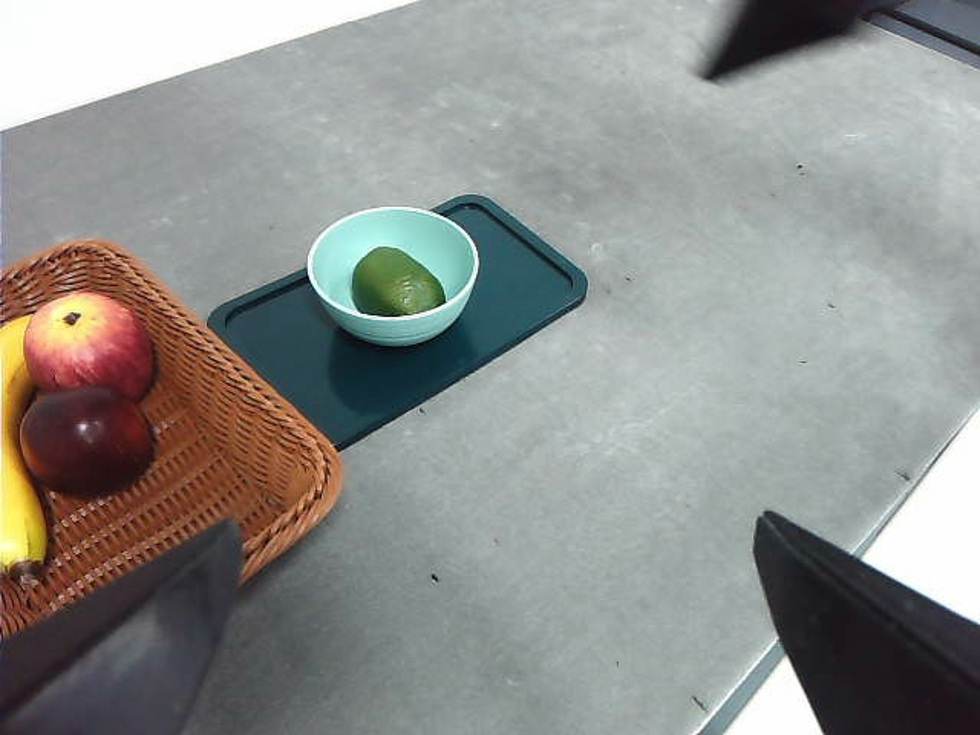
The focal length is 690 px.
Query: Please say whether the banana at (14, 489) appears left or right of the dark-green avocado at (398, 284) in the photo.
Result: left
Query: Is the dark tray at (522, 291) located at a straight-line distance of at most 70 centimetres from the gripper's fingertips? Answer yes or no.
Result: yes
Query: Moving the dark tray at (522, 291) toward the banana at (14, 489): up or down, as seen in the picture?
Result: down
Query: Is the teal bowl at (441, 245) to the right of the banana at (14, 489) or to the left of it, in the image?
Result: right
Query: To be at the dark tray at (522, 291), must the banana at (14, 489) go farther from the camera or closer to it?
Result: farther
